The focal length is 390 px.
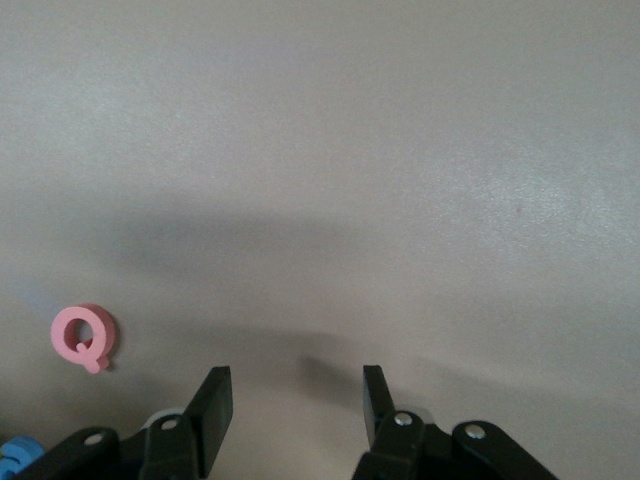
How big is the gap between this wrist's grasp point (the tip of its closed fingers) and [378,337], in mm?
53

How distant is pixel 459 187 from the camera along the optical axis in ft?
0.62

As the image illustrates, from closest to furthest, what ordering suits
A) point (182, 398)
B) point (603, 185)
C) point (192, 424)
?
point (192, 424) < point (603, 185) < point (182, 398)

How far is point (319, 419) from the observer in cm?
20.4

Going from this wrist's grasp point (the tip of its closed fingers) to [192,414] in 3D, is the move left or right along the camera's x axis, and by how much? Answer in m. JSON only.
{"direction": "left", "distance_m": 0.029}

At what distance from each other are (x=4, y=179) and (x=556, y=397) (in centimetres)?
31.8

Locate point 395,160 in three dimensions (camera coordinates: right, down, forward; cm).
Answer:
(3.6, -4.0, 19.3)

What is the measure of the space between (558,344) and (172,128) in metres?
0.23

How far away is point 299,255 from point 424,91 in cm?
10.3

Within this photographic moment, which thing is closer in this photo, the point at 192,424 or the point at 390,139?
the point at 192,424

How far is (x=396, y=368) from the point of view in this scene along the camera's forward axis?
0.20 metres

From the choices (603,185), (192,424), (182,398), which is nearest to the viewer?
(192,424)

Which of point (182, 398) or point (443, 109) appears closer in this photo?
point (443, 109)

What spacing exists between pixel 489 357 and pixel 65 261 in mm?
234

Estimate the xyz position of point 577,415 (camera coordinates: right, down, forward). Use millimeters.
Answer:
(126, 86, 189)

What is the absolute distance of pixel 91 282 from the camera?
21.5 centimetres

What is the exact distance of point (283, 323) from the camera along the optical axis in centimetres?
20.3

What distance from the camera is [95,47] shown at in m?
0.21

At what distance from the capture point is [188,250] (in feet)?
0.68

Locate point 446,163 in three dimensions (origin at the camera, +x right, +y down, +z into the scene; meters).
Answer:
(0.061, -0.038, 0.190)

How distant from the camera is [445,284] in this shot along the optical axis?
193mm

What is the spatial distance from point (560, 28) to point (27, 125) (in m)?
0.28

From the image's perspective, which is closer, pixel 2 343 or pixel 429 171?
pixel 429 171

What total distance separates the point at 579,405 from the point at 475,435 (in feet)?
0.41

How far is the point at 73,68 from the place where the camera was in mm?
210

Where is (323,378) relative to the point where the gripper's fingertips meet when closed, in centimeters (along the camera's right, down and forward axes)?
(1.1, 1.2, 3.9)

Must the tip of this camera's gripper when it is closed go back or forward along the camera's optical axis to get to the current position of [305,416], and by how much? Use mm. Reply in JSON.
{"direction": "forward", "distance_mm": 41}
